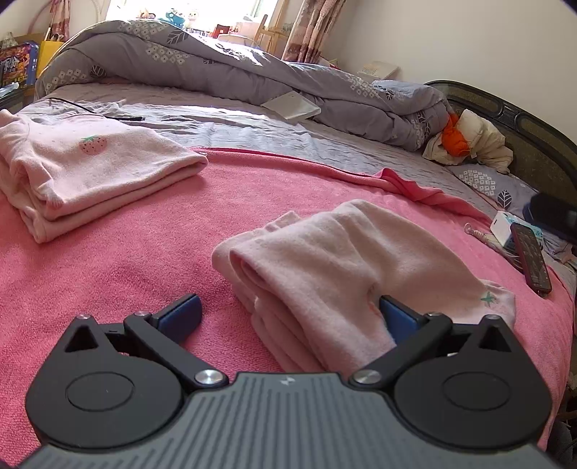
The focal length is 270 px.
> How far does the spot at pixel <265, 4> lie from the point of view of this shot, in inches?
77.9 inches
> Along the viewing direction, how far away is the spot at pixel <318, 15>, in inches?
65.6 inches
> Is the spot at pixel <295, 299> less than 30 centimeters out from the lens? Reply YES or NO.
YES
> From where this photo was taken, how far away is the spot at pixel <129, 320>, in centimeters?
8.8 centimeters
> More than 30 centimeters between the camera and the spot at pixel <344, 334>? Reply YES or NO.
NO
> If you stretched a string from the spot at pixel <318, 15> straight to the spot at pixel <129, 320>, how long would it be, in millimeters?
2433 millimeters
